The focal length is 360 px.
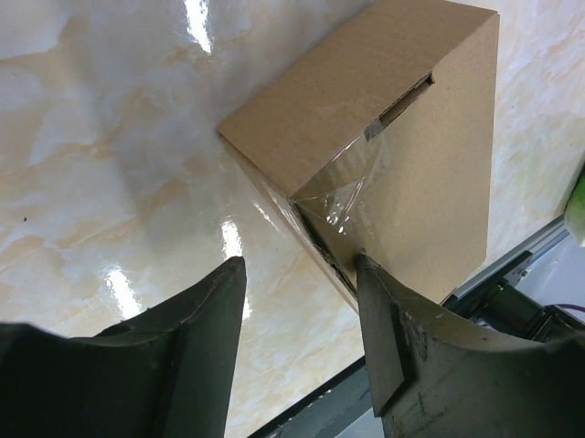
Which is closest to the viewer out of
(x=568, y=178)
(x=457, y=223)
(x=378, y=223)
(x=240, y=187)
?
(x=378, y=223)

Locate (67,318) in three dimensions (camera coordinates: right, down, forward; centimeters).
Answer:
(-9.2, 4.0, 14.2)

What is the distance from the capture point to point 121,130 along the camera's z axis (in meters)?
0.118

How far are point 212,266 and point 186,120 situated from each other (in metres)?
0.074

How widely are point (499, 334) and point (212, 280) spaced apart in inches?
3.11

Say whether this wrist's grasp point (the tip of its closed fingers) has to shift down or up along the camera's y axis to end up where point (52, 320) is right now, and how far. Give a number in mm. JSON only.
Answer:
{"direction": "down", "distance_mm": 21}

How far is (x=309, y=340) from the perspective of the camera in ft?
0.899

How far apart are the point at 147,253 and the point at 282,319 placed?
11.5cm

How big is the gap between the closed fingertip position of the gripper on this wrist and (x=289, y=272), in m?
0.065

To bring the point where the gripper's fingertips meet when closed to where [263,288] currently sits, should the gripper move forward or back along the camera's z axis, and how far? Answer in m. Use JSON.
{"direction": "forward", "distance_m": 0.057}

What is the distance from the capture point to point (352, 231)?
13.1cm

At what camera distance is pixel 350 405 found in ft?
1.309

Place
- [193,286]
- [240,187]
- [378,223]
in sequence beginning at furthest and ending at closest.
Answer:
1. [240,187]
2. [378,223]
3. [193,286]

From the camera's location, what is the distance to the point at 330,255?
0.131 m

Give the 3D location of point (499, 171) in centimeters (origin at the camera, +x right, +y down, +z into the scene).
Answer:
(18.2, -4.4, 32.0)

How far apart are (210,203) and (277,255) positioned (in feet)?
0.191

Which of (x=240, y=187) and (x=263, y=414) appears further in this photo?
(x=263, y=414)

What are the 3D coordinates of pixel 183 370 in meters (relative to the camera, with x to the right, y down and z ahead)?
(-0.023, 0.031, 0.073)

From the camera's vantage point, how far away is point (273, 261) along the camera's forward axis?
0.199m

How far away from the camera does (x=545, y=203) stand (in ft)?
1.507

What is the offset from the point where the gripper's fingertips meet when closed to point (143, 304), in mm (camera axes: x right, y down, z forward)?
(-70, 19, 12)

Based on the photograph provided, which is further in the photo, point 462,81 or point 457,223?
point 457,223

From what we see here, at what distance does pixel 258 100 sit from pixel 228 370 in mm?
97

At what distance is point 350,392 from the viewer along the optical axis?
38.0cm

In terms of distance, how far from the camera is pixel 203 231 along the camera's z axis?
0.523ft

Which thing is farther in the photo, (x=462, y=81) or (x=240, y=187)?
(x=240, y=187)

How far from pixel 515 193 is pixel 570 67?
127 mm
